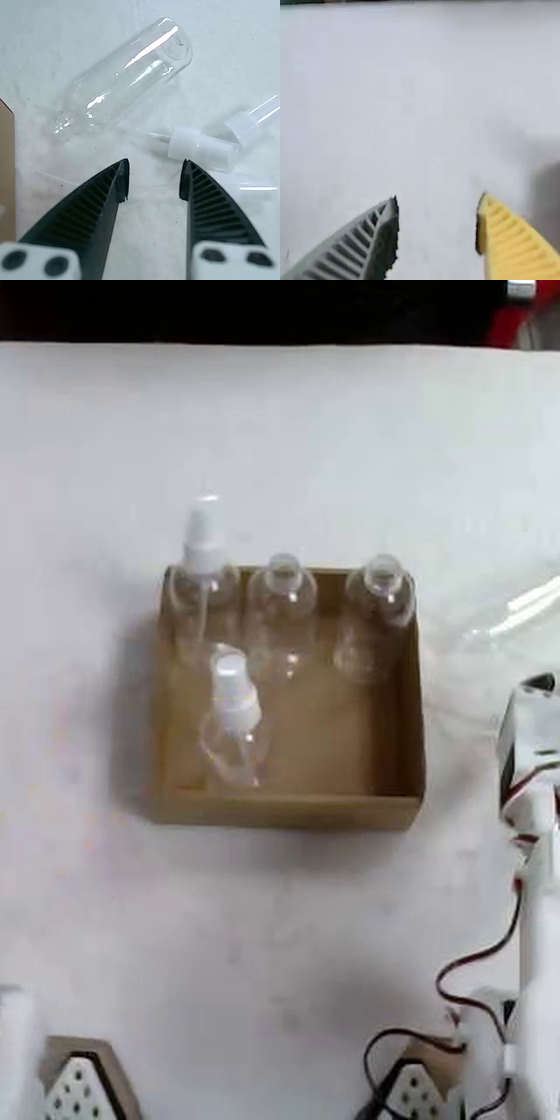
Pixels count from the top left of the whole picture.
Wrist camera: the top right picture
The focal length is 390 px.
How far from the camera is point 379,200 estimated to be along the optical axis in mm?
345

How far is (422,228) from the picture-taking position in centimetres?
33.2

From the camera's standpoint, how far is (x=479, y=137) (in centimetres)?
36.9

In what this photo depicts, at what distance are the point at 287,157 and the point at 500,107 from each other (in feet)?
0.695

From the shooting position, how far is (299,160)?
14.44 inches

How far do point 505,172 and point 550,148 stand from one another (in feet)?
0.166

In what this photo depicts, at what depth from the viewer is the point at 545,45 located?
41.1 cm

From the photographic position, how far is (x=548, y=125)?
373 mm

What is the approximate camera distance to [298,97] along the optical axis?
0.400 meters

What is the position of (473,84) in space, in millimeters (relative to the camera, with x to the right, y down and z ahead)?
(55, -57, 398)

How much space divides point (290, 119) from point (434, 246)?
0.188m

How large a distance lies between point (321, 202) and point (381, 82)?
0.446ft

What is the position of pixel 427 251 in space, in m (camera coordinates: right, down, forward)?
(0.006, 0.091, 0.322)

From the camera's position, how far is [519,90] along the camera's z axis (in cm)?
39.2

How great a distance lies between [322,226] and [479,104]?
186mm

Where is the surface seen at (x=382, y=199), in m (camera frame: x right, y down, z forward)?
(-0.033, 0.052, 0.346)

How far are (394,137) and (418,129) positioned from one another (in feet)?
0.081

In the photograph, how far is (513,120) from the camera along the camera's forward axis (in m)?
0.378
